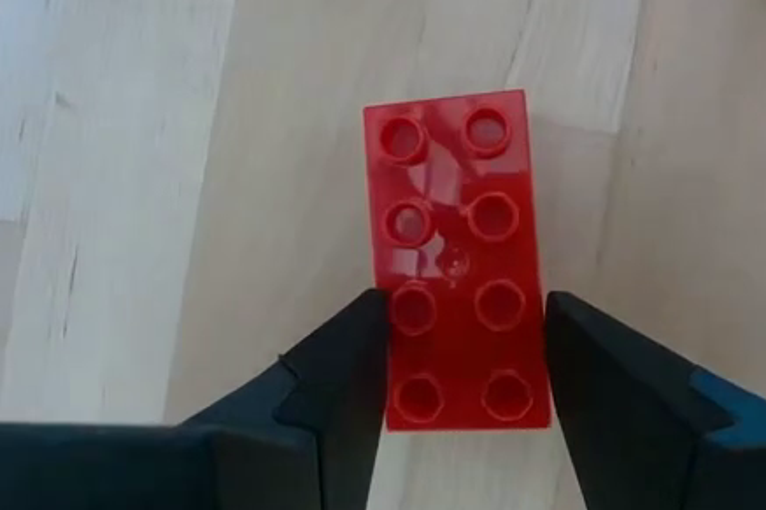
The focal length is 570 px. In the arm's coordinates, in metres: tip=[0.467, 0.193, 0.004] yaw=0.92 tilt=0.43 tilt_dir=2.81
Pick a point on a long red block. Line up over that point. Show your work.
Long red block: at (454, 253)
Where the gripper would land: (464, 322)
Gap right in the picture ≈ 0.000 m
Gap up in the picture ≈ 0.014 m
Picture right, in the arm's axes = (cos(yaw), sin(yaw)) = (cos(0.92), sin(0.92)) = (0.606, 0.796)
Picture up, in the arm's axes = (-sin(yaw), cos(yaw)) = (-0.796, 0.606)
Move = gap right * picture right + gap up * picture up = 0.000 * (0.606, 0.796) + 0.014 * (-0.796, 0.606) = (-0.011, 0.008) m
Goal = tip + move = (0.467, 0.193) + (-0.011, 0.008) = (0.456, 0.201) m
Length of the move = sqrt((-0.011)^2 + 0.008^2) = 0.014 m
Lined up to begin with (within 0.02 m)? 0.014 < 0.02, so yes
